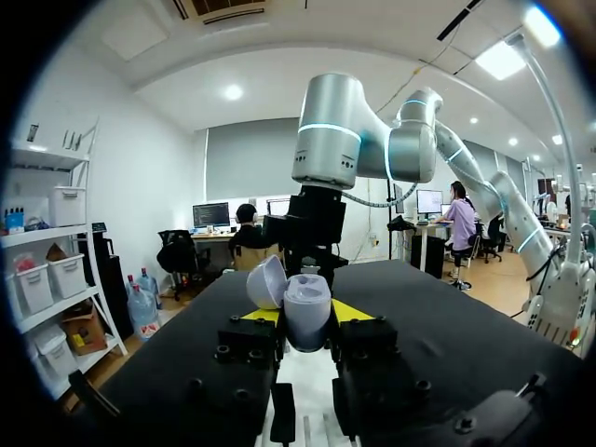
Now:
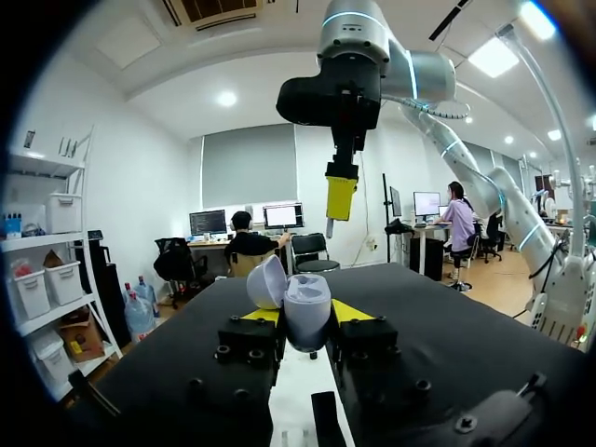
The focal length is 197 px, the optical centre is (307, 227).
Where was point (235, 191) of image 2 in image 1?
[239, 184]
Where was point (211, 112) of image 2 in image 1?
[217, 105]
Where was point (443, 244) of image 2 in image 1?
[444, 242]
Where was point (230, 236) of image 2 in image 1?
[233, 228]
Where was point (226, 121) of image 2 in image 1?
[231, 114]
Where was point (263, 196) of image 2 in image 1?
[267, 189]
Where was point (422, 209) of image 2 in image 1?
[424, 207]
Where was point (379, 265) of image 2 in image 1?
[380, 262]
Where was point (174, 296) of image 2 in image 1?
[176, 288]
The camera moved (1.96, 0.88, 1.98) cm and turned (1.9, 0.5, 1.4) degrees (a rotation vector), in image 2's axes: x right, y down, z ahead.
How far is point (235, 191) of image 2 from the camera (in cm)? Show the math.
Match in image 1: (239, 184)
Lens distortion: small
Corrected for the turn = (239, 184) rotated by (-1.9, -0.5, -1.4) degrees = (237, 192)
Shift in x = 237 - 235 = 2 px, too small to triangulate
Depth by eye ≈ 280.9 cm
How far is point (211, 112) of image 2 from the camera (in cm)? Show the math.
Match in image 1: (217, 105)
Lens distortion: too large to triangulate
Depth by eye ≈ 208.9 cm
